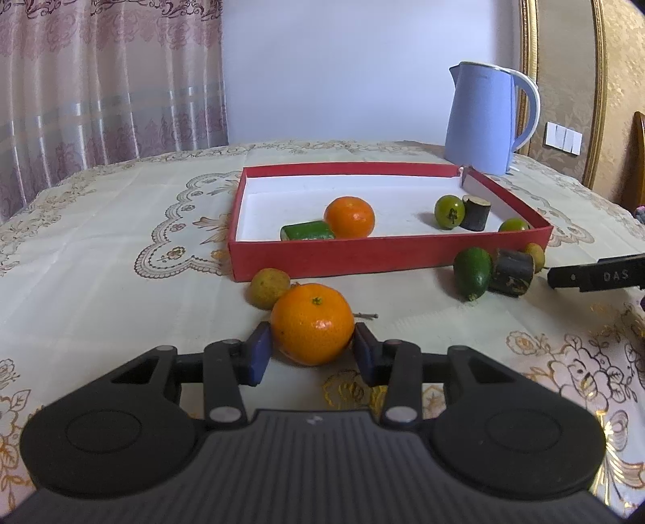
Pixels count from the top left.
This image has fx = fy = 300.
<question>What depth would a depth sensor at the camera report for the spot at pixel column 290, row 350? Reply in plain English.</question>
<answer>Somewhere near 13.6 cm.</answer>
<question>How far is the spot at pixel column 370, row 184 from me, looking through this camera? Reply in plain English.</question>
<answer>The spot at pixel column 370, row 184 sits about 37.9 cm away.</answer>
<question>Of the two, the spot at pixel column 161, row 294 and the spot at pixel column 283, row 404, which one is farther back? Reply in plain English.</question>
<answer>That's the spot at pixel column 161, row 294.</answer>
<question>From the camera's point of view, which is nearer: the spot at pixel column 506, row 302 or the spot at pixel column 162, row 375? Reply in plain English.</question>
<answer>Going with the spot at pixel column 162, row 375.</answer>
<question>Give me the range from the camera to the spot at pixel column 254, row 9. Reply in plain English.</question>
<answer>Looks like 94.4 cm.</answer>
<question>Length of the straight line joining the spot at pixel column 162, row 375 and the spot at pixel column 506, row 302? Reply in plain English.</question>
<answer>Approximately 22.7 cm.</answer>
